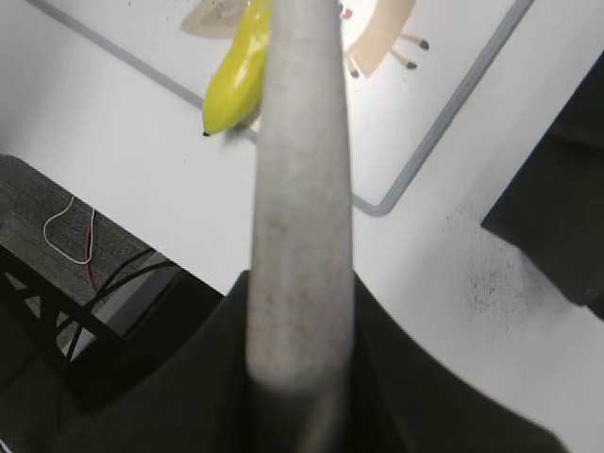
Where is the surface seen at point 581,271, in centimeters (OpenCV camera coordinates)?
(13.2, 3.0, 22.3)

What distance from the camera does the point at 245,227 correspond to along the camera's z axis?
1.225ft

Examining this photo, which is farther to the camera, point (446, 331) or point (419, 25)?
point (446, 331)

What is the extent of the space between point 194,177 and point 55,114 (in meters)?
0.137

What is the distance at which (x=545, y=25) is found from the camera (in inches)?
11.79

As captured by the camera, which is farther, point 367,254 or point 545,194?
point 367,254

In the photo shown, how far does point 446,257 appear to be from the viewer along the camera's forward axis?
1.108ft

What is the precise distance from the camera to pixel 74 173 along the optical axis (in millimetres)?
405

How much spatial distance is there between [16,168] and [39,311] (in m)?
0.962

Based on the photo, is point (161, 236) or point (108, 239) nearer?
point (161, 236)

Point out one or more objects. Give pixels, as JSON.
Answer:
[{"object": "knife handle", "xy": [300, 188]}]

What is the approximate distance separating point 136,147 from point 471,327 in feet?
0.980

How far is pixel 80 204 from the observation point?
4.194 ft

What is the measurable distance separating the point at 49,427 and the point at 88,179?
0.272 m

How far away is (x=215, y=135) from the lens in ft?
1.204

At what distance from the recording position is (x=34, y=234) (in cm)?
134.5

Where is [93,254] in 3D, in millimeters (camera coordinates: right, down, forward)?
(-596, 129, 1324)

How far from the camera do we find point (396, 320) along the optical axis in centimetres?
35.4
